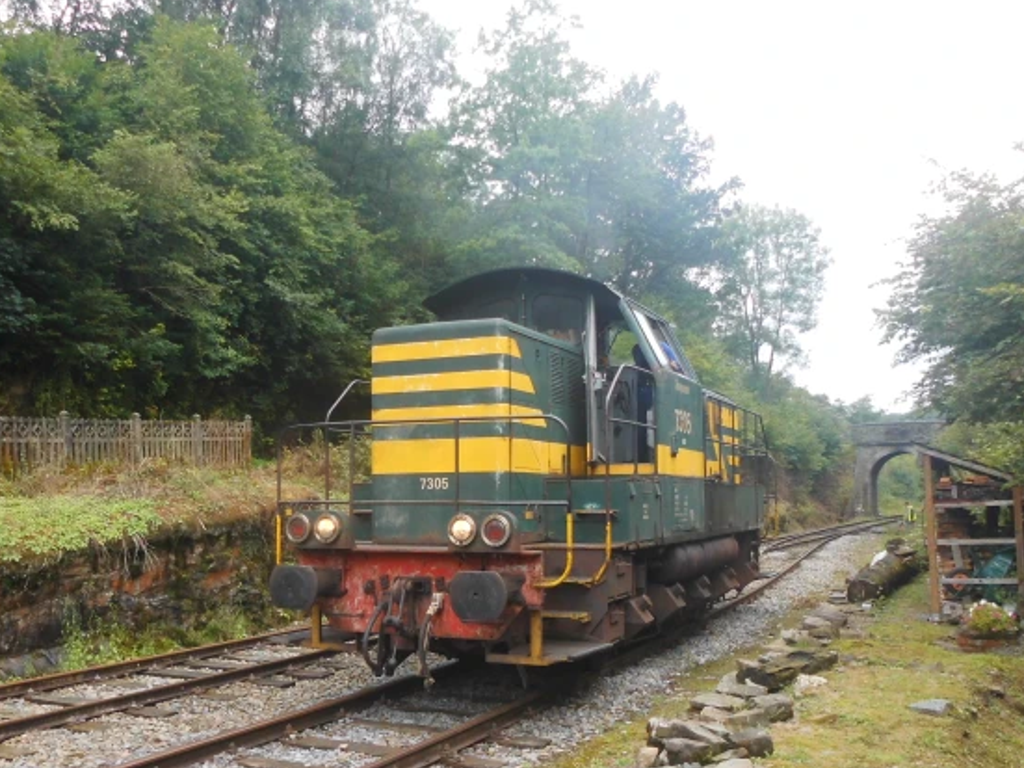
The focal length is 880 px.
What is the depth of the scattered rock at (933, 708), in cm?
658.2
